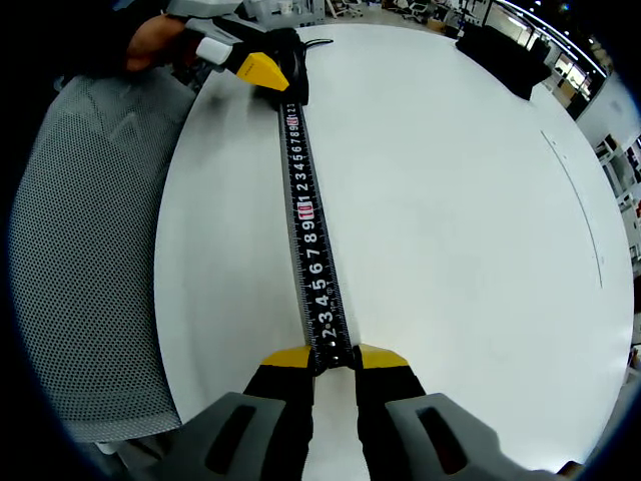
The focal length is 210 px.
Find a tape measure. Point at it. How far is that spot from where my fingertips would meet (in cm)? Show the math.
Where the fingertips would meet: pixel (334, 343), depth ≈ 12.5 cm
Tape measure: pixel (314, 271), depth ≈ 12.4 cm
Ahead = object depth - fingertip depth = 12.4 - 12.5 = -0.1 cm
Right of the fingertips ≈ -1.2 cm
Down from the fingertips ≈ -4.7 cm
Straight-line distance = sqrt(ahead^2 + right^2 + down^2) = sqrt((-0.1)^2 + (-1.2)^2 + (-4.7)^2) = 4.9 cm
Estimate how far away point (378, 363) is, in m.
0.085
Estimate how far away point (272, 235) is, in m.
0.149
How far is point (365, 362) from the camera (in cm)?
8.7
